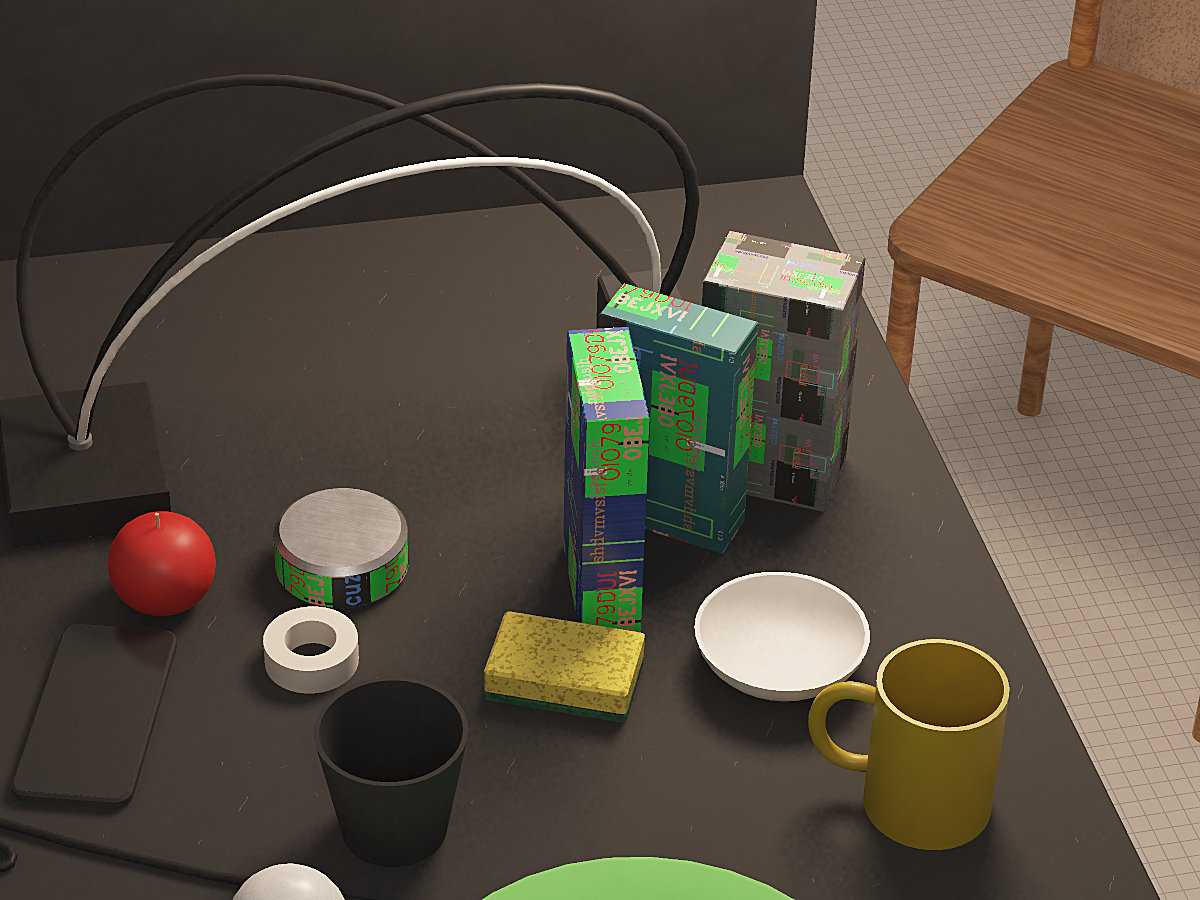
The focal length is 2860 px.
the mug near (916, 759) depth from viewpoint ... 1.6 meters
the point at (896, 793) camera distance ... 1.6 meters
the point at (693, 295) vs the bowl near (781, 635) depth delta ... 0.3 meters
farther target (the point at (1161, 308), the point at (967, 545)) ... The point at (1161, 308)
